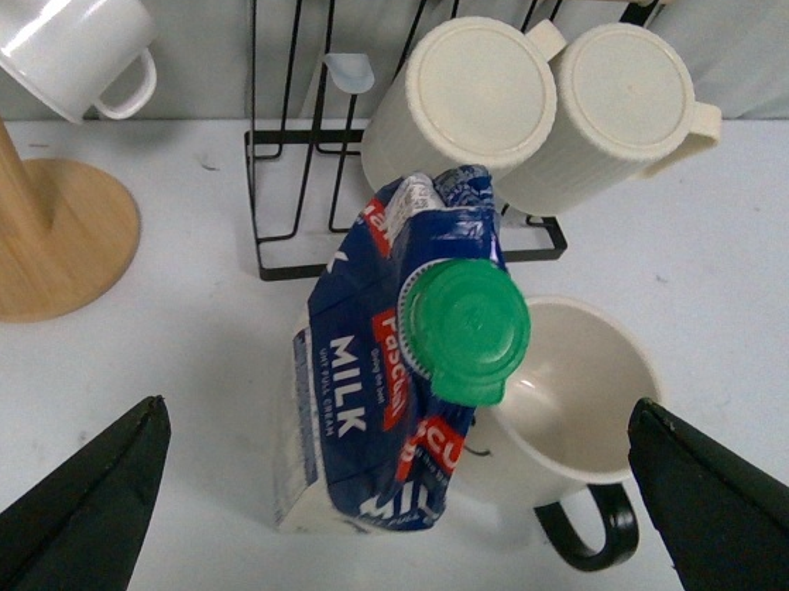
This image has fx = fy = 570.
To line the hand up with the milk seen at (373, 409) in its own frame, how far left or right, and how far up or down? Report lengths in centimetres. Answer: Move 0.3 cm right and 6.3 cm down.
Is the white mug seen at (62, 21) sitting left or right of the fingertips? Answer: From what I can see, left.
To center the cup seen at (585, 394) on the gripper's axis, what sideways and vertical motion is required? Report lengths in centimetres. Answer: You'd move 13.3 cm right and 14.6 cm down.
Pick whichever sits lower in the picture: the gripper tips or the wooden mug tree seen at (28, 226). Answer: In the picture, the gripper tips appear lower than the wooden mug tree seen at (28, 226).
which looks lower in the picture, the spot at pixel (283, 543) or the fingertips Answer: In the picture, the spot at pixel (283, 543) appears lower than the fingertips.
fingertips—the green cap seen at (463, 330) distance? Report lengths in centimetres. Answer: 4.4 cm in a straight line.
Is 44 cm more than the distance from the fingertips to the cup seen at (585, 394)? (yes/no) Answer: Yes
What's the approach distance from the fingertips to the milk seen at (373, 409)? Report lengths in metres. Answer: 0.066 m ahead.
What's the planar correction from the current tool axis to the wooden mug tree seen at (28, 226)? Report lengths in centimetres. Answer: Go 19.3 cm left and 6.8 cm down.
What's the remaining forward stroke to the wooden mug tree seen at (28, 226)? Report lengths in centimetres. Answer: Still 23.0 cm.
